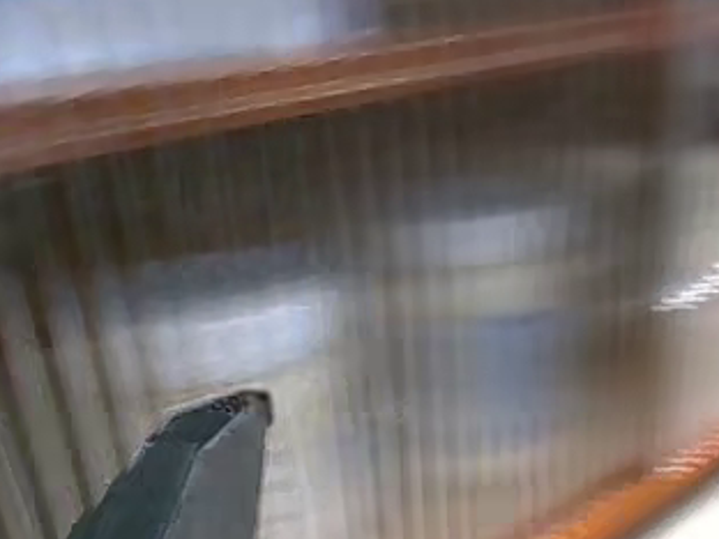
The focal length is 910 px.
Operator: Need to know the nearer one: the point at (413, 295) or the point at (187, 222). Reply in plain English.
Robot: Of the point at (413, 295) and the point at (187, 222), the one in front from the camera's view is the point at (187, 222).
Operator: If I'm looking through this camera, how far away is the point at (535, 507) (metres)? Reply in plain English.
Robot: The point at (535, 507) appears at a camera distance of 0.264 meters.
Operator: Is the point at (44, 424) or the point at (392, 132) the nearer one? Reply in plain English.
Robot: Of the point at (44, 424) and the point at (392, 132), the one in front from the camera's view is the point at (44, 424).
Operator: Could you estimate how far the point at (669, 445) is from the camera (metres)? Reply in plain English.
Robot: Along the camera's viewing axis, the point at (669, 445) is 0.303 meters out.
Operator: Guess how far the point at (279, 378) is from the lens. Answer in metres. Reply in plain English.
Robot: In camera coordinates, the point at (279, 378) has a depth of 0.203 meters.
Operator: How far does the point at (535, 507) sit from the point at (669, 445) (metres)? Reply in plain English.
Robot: In the real scene, the point at (669, 445) and the point at (535, 507) are separated by 0.068 meters, point to point.
